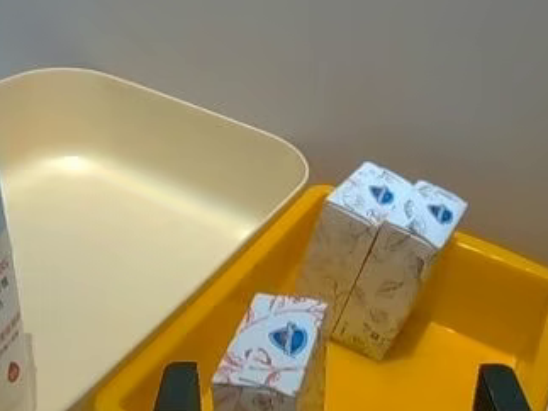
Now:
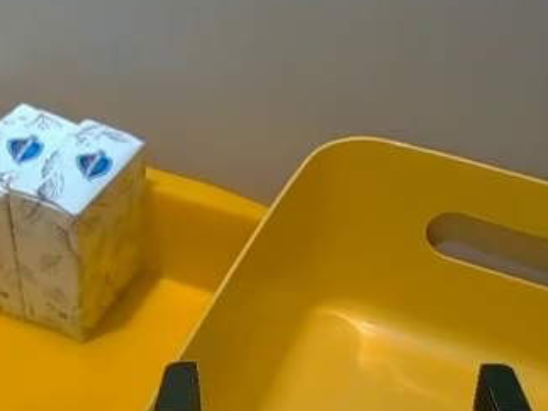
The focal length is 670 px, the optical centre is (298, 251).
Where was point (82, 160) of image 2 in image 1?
[432, 209]
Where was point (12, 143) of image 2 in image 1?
[372, 189]
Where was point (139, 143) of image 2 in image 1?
[465, 204]
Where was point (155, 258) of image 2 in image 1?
[428, 304]
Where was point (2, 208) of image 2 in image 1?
[372, 236]
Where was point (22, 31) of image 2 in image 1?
[361, 107]
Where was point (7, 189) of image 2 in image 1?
[381, 221]
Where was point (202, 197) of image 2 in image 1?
[497, 255]
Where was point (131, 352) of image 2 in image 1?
[418, 378]
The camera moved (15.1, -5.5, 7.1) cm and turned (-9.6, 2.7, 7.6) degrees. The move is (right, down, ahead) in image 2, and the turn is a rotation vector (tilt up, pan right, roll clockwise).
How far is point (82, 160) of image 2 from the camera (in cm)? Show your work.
Same point in image 1: (432, 209)
Lens distortion: small
Without the rotation = (432, 209) rotated by (9.6, -2.7, -7.6) degrees = (388, 79)
Shift in x = 388 − 82 = 306 px
Pixels from centre = 388 − 298 = 90 px
Depth = (focal length × move right − pixels from centre × move ahead) / shift = (670 × 15.1 − 90 × 7.1) / 306 = (10117 − 639) / 306 = 9478 / 306 = 31.0 cm
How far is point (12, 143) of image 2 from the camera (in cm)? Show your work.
Same point in image 1: (372, 189)
Lens distortion: small
Without the rotation = (372, 189) rotated by (9.6, -2.7, -7.6) degrees = (325, 66)
Shift in x = 325 − 12 = 313 px
Pixels from centre = 325 − 298 = 27 px
Depth = (focal length × move right − pixels from centre × move ahead) / shift = (670 × 15.1 − 27 × 7.1) / 313 = (10117 − 191.7) / 313 = 9925.3 / 313 = 31.7 cm
